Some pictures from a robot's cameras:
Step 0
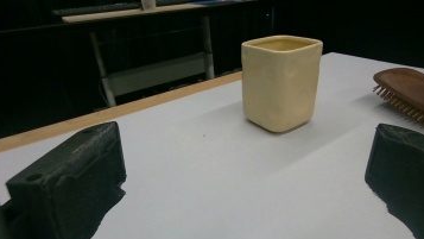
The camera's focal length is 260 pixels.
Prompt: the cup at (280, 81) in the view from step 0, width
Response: 0.100 m

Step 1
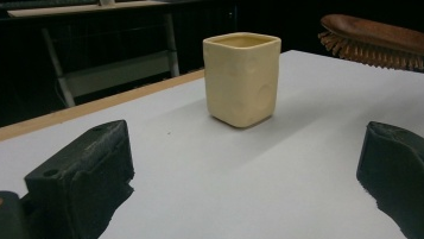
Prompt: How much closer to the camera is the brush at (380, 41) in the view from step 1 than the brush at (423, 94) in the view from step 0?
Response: 0.060 m

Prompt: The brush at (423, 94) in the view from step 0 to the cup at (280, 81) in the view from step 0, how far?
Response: 0.209 m

